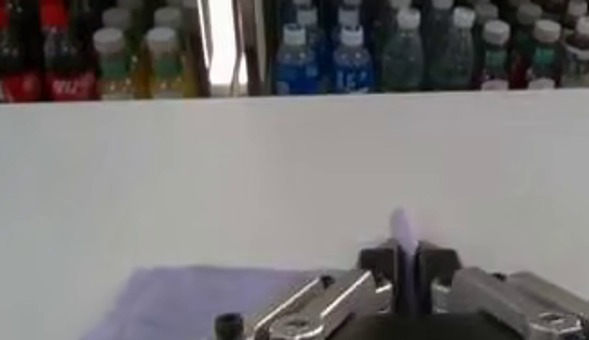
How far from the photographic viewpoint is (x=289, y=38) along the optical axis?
82.7cm

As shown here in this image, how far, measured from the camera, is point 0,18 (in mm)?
840

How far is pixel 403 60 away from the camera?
33.45 inches

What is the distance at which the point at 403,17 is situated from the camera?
2.700 ft

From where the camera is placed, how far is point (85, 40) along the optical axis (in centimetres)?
86.7

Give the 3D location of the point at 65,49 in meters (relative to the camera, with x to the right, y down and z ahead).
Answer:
(-0.297, -0.161, 0.828)

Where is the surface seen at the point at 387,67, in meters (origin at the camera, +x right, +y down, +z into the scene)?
(0.138, -0.151, 0.859)

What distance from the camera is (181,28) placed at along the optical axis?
0.841 meters

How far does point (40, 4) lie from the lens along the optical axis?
0.842 metres

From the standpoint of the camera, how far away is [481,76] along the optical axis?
879mm

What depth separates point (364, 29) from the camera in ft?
2.859

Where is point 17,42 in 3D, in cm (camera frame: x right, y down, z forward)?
(-36.5, -17.2, 84.6)
